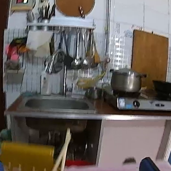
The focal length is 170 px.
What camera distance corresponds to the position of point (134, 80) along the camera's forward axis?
123.5 cm

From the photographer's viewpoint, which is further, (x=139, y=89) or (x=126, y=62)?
(x=126, y=62)

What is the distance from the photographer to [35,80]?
4.980 feet

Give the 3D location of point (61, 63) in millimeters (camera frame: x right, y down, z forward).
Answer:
(-198, -191, 1423)

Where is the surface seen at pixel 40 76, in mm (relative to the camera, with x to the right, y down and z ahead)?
(-411, -89, 1518)

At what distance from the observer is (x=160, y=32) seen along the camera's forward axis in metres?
1.67

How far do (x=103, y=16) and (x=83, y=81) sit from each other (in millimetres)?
659

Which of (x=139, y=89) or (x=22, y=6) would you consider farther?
(x=22, y=6)

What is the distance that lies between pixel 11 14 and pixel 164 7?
1604 millimetres

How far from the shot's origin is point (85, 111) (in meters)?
1.08

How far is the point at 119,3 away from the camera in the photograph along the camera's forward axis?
1548 millimetres

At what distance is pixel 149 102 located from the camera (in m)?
1.19

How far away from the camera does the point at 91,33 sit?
149.5cm

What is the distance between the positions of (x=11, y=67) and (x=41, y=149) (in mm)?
1195

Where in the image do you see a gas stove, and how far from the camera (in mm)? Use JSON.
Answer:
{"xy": [150, 103], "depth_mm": 1188}

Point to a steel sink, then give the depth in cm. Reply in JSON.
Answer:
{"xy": [59, 104], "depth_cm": 124.1}

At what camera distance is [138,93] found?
1.31 meters

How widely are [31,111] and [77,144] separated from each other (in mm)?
606

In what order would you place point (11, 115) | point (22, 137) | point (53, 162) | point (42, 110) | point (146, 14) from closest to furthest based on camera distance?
point (53, 162) → point (11, 115) → point (42, 110) → point (22, 137) → point (146, 14)
